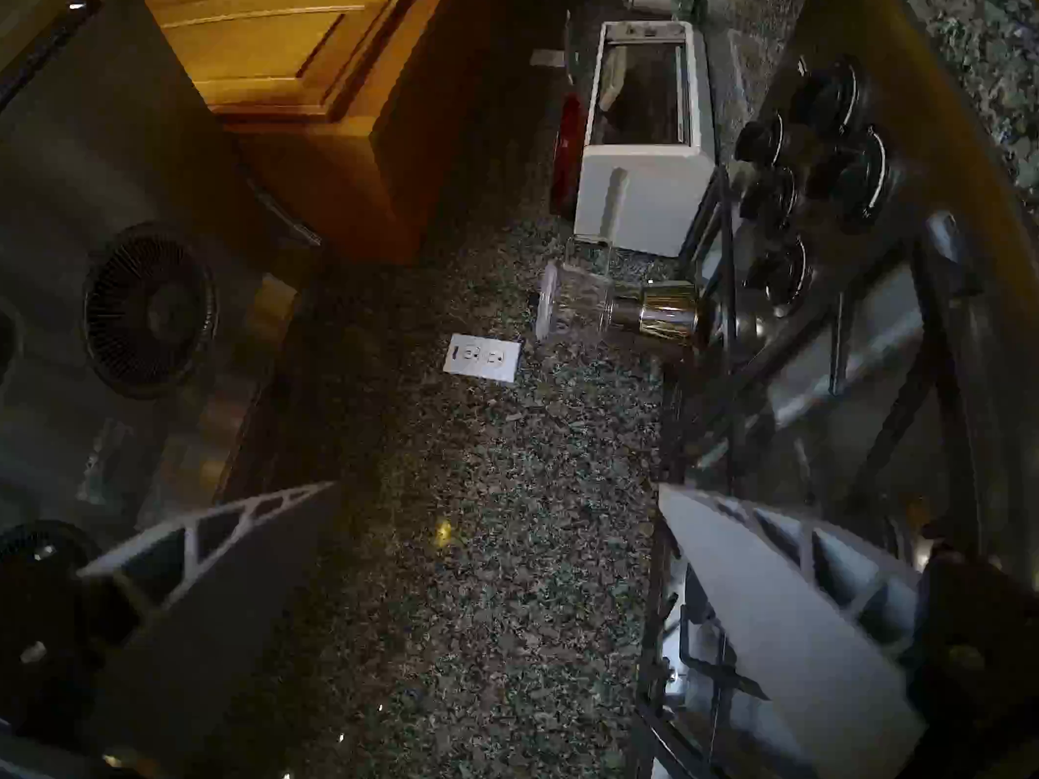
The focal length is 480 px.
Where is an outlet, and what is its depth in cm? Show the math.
Position in the image: (473, 354)
Edge pixels: (447, 351), (516, 363)
Size in pixels = √((516 - 447)² + (363 - 351)²) = 70 px
True size ≈ 11.3 cm
Distance from the camera = focal length × true size / size in pixels = 480 × 11.3 / 70 = 77.5 cm
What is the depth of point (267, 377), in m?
0.71
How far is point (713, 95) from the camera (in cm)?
69.9
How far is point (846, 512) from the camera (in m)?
0.22
